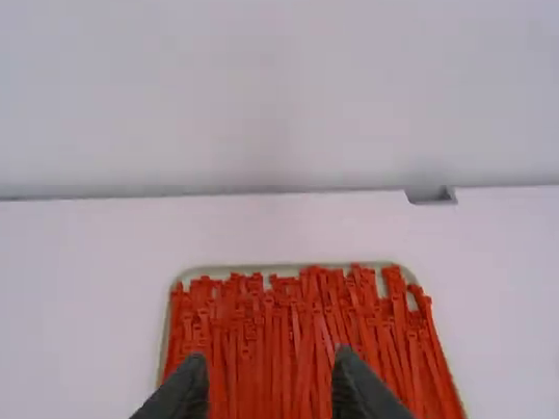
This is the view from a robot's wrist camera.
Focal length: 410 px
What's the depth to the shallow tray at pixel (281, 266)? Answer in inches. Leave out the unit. 17.5
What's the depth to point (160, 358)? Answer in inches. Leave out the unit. 14.2
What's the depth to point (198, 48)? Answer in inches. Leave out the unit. 17.4
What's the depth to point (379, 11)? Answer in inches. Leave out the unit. 16.9
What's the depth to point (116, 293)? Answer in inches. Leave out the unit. 16.5
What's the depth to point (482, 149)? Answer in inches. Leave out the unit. 21.8
